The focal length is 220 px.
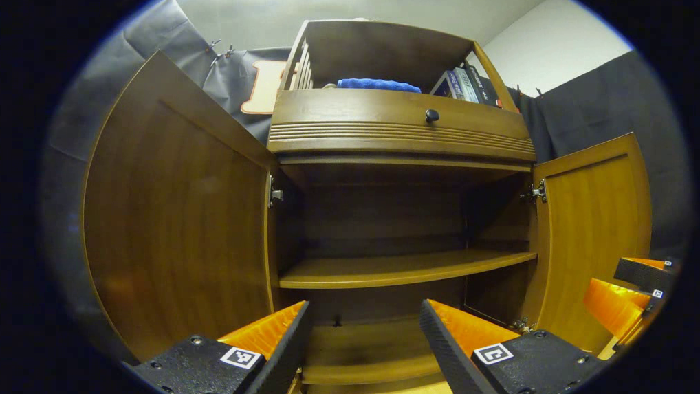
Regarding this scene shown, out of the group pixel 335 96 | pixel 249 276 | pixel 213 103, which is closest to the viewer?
pixel 213 103

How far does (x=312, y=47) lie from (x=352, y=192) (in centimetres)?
57.5

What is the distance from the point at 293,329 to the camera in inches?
3.79

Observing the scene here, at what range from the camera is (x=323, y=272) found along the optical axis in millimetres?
381

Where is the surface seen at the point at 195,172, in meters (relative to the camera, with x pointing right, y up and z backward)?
(-0.128, 0.024, -0.149)

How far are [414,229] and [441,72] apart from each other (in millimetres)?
684

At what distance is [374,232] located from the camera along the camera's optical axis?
651 millimetres

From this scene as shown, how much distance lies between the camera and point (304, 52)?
541mm

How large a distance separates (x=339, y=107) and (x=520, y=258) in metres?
0.48

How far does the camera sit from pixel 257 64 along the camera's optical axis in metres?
0.71

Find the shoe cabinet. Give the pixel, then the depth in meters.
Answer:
[399, 137], 0.342 meters

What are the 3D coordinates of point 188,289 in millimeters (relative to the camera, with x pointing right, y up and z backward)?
(-126, -79, -122)

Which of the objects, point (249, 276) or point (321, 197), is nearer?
point (249, 276)

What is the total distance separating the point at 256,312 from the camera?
226 mm

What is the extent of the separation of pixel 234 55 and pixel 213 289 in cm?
108.6

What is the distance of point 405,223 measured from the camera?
2.157ft

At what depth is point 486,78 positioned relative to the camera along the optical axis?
1.699 ft

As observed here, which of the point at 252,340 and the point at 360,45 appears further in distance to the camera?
the point at 360,45
